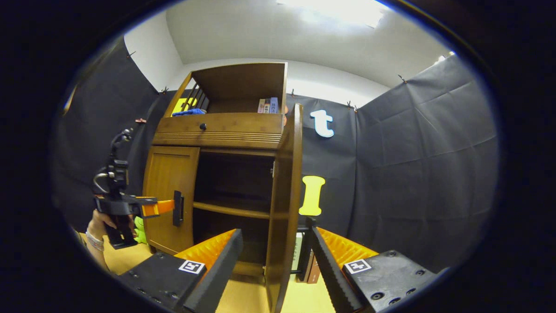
Operator: What's the depth to the surface at (355, 61) (metres)?
Robot: About 1.75 metres.
Operator: depth from camera for the surface at (344, 75)
(in metres)
Robot: About 1.98 metres.
Operator: The surface at (270, 80) is how far from the camera (metres)?
Robot: About 0.82 metres.
Operator: camera-to-surface at (321, 110) minus camera-to-surface at (209, 80) (metres)?
Robot: About 0.38 metres.
